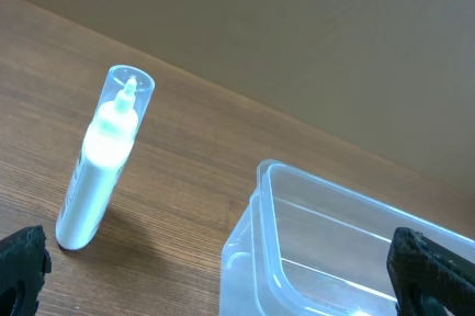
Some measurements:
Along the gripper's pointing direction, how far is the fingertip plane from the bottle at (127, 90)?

About 13.6 cm.

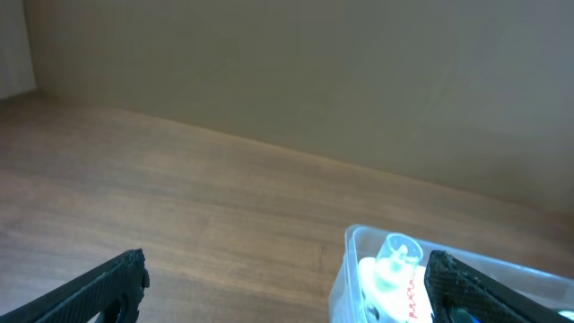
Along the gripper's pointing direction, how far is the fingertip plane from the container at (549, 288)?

About 15.3 cm.

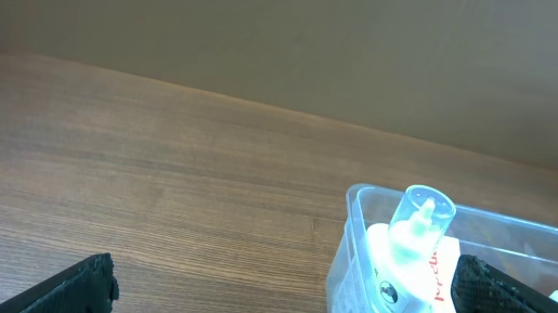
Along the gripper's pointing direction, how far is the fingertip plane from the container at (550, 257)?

About 16.2 cm.

